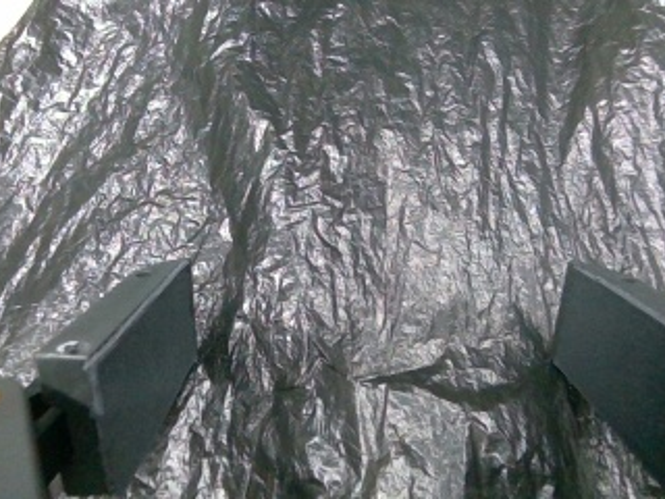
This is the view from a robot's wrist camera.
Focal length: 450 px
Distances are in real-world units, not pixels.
Point column 416, row 379 and point column 32, row 460 are 9 centimetres apart.
In this photo, of point column 495, row 84 and point column 200, row 475, the one closer to the camera is point column 200, row 475.
The range from the camera to point column 483, row 186 is 14 centimetres.
From the lens, point column 462, row 165 is about 14 centimetres away.
From the viewpoint of this photo, point column 254, row 356 is 11 centimetres away.
Point column 416, row 379 sits 12 centimetres from the camera.
